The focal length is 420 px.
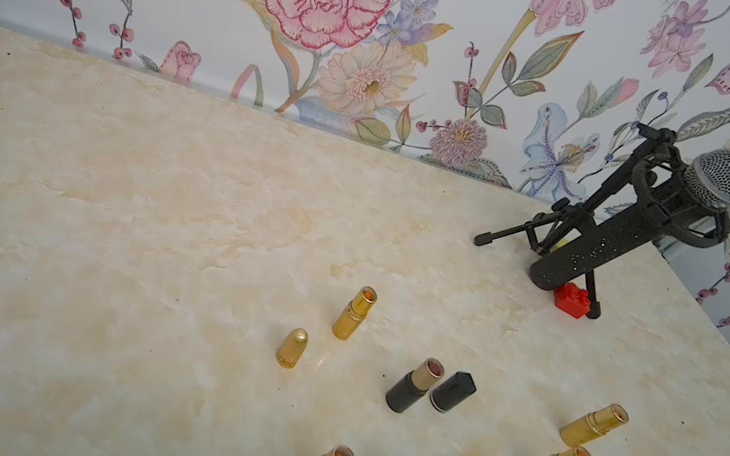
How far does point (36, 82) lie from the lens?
1.401ft

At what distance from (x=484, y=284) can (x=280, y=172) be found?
286mm

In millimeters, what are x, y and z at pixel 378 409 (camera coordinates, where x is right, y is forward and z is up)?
(8, 377, -149)

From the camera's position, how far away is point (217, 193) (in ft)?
1.48

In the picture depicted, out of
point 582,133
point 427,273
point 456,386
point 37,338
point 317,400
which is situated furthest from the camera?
point 582,133

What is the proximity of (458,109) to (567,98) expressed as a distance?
0.16m

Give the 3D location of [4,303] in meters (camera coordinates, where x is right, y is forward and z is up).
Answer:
(-0.270, 0.267, -0.053)

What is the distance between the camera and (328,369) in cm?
37.8

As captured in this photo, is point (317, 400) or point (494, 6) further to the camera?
point (494, 6)

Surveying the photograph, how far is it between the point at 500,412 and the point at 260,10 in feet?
1.72

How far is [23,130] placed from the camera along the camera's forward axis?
37.5 cm

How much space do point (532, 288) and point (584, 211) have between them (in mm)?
108

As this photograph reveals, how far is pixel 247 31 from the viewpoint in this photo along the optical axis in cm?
57.3

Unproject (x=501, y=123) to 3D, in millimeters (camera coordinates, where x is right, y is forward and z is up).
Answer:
(201, 745, 151)

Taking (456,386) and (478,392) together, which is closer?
(456,386)

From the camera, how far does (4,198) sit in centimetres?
31.8

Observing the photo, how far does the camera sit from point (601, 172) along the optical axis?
2.780ft

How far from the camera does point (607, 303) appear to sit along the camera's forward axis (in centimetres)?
68.1

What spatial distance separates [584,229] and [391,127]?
0.29 m

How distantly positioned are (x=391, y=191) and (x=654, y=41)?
403 millimetres

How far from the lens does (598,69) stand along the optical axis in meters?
0.71

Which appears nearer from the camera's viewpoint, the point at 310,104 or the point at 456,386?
the point at 456,386

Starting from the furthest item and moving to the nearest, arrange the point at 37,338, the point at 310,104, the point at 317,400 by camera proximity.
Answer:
the point at 310,104
the point at 317,400
the point at 37,338
